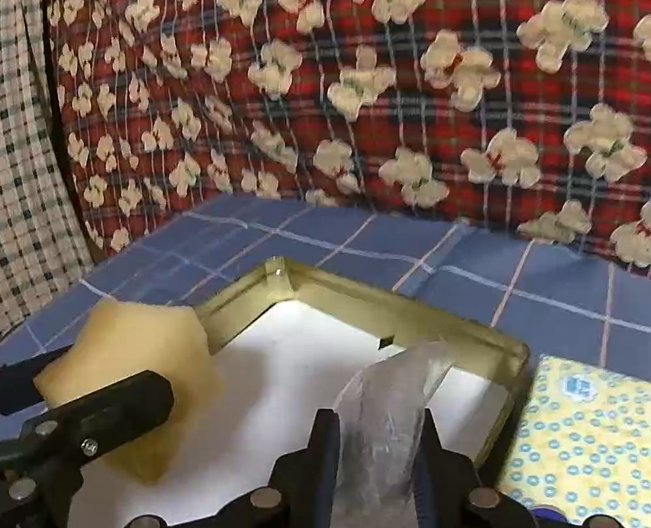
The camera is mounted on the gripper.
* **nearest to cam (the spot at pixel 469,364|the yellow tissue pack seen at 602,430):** the yellow tissue pack seen at 602,430
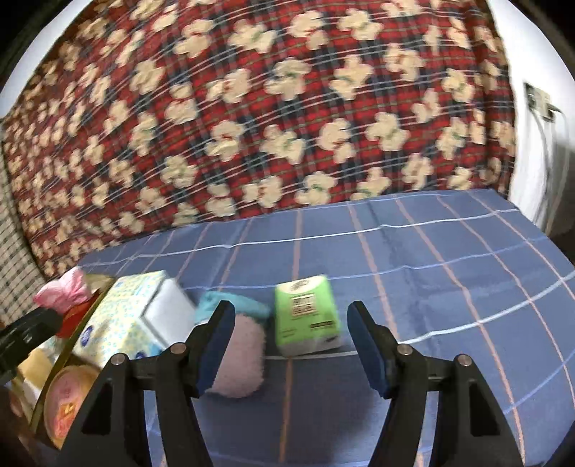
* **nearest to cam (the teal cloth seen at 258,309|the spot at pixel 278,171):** the teal cloth seen at 258,309
